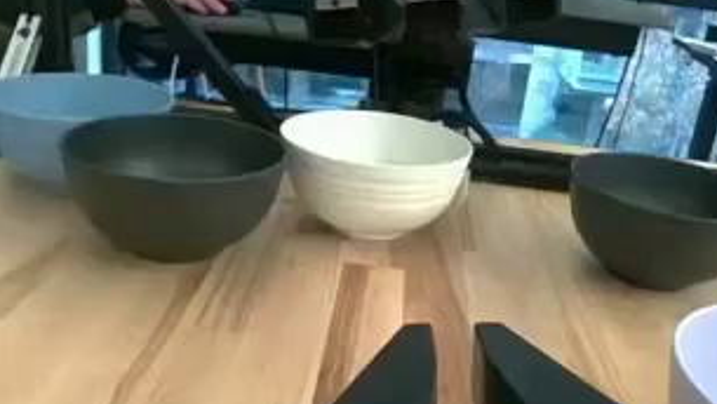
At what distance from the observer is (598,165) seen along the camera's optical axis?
620 millimetres

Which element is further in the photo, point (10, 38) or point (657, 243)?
point (10, 38)

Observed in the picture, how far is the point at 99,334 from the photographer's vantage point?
43.2 centimetres

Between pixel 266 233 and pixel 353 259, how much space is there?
0.075 metres

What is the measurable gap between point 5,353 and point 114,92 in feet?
1.099

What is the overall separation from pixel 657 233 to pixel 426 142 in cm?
20.8

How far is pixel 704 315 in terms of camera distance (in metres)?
0.379

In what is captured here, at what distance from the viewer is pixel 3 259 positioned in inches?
19.84

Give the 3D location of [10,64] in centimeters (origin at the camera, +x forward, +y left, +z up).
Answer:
(72.3, 32.4, 12.8)

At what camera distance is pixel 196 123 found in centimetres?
59.3

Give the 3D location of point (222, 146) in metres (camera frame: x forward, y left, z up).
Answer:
(0.586, 0.103, 0.042)

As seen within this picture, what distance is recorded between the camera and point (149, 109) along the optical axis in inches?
26.44

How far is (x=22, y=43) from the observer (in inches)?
28.87

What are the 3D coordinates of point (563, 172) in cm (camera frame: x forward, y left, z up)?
(77.8, -21.1, 3.0)

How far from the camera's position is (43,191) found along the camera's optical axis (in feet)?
2.037

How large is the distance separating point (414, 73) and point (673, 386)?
0.467 metres

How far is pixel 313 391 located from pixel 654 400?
0.641 feet

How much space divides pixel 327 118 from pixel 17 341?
1.049ft

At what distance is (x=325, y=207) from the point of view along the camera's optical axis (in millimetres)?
576
